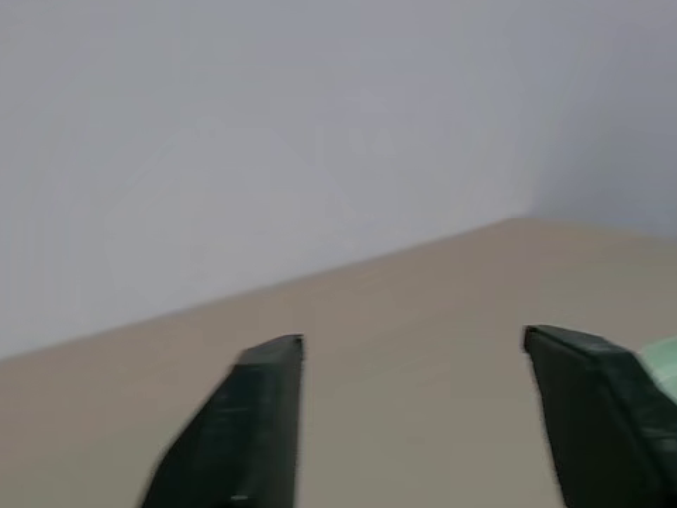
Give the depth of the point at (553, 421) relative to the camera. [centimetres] 8.6 cm
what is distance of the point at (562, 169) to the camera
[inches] 34.9 in
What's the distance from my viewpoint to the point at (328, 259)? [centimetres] 71.7 cm
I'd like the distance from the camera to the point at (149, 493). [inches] 2.5 in
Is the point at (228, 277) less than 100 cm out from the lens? yes
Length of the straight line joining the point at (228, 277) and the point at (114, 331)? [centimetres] 14.2 cm
